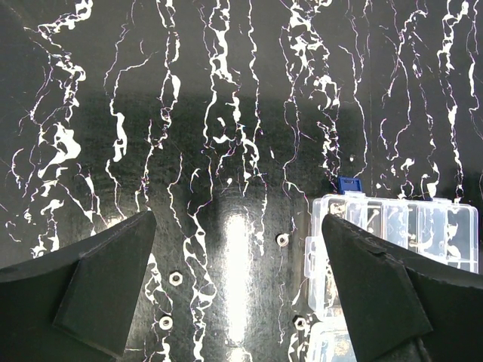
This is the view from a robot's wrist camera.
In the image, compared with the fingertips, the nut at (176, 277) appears lower.
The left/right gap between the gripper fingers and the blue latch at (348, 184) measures 0.12 m to the right.
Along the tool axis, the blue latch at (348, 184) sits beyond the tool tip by 0.14 m.
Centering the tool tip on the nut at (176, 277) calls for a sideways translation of 0.07 m to the left.
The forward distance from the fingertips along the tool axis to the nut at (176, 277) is 0.04 m.
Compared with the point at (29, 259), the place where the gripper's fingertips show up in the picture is higher.
